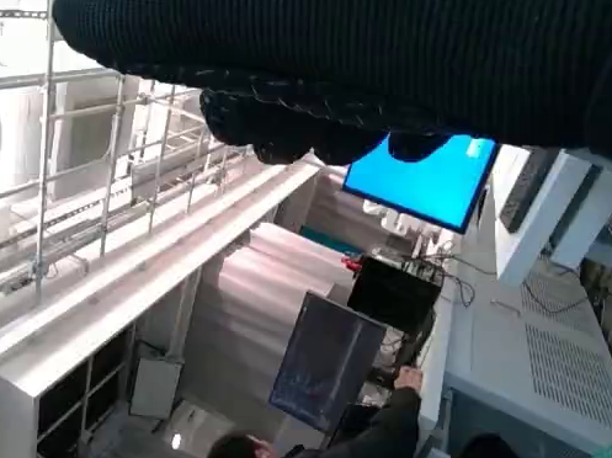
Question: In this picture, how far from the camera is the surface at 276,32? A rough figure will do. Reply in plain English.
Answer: Estimated at 65 mm.

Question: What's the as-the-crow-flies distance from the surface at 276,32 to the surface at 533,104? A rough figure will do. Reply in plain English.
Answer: Around 33 mm, point to point.

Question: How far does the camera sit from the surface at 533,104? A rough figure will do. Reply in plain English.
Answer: It's roughly 57 mm from the lens.

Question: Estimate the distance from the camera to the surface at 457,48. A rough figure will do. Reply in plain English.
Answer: Roughly 58 mm.

